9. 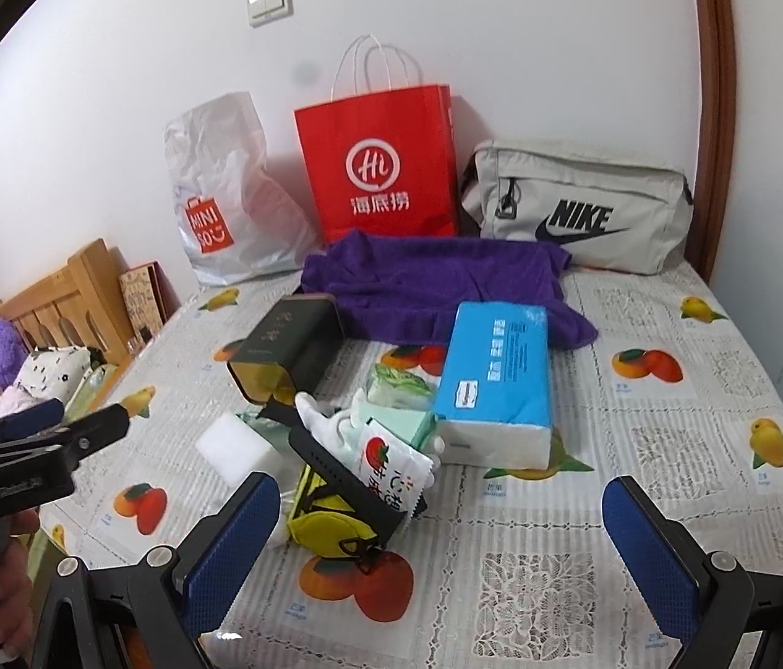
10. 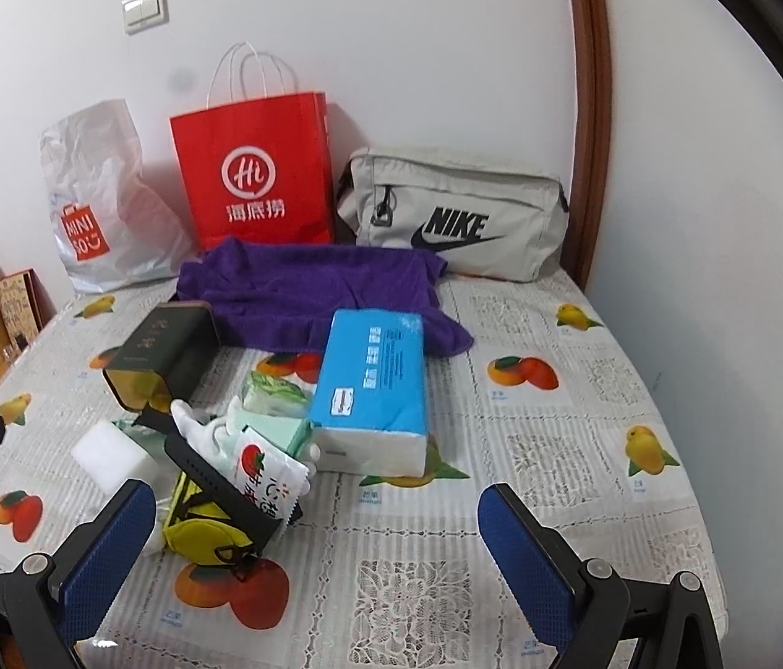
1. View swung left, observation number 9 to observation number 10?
no
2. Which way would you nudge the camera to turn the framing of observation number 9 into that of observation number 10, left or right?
right
